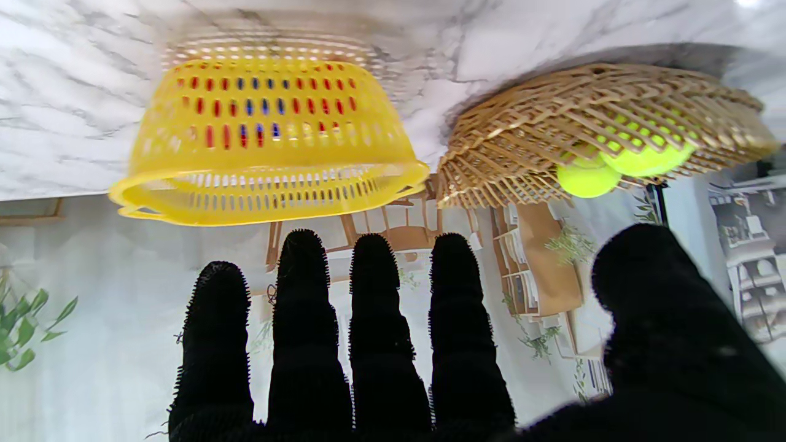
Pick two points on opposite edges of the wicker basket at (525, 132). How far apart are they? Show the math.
Actual size ~ 23.7 cm
Opposite edges: (447, 152), (758, 101)
Apparent size = sqrt((758 - 447)**2 + (152 - 101)**2) = 315 px
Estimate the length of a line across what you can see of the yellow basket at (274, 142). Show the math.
Actual size ~ 12.5 cm
Opposite edges: (135, 144), (408, 138)
Apparent size = sqrt((408 - 135)**2 + (144 - 138)**2) = 273 px
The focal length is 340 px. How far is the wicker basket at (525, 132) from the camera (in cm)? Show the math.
Depth = focal length * actual size / apparent size = 340 * 23.7 / 315 = 25.6 cm
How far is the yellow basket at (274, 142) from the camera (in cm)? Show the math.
Depth = focal length * actual size / apparent size = 340 * 12.5 / 273 = 15.6 cm
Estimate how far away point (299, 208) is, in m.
0.295
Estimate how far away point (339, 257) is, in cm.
70.2
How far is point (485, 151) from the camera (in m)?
0.255
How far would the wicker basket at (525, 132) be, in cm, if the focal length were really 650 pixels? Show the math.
Depth = focal length * actual size / apparent size = 650 * 23.7 / 315 = 48.9 cm
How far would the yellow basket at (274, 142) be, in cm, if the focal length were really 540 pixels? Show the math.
Depth = focal length * actual size / apparent size = 540 * 12.5 / 273 = 24.7 cm
